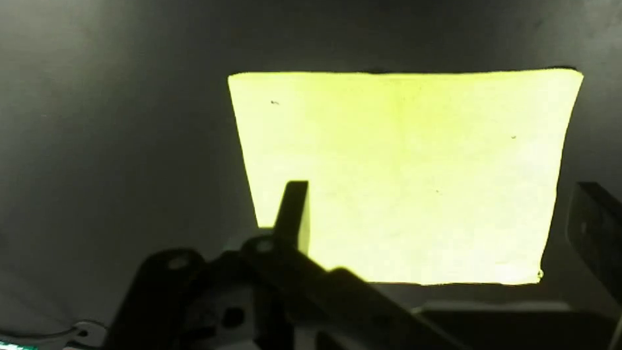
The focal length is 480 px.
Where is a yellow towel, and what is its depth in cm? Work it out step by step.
Pixel: (424, 150)
Edges: (249, 180), (557, 176)
Size in the image = sqrt((557 - 249)**2 + (180 - 176)**2) = 308 px
Actual size ~ 35.8 cm
Depth = focal length * actual size / size in the image = 480 * 35.8 / 308 = 55.8 cm
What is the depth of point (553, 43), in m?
0.47
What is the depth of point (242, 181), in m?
0.58
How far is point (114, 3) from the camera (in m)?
0.46
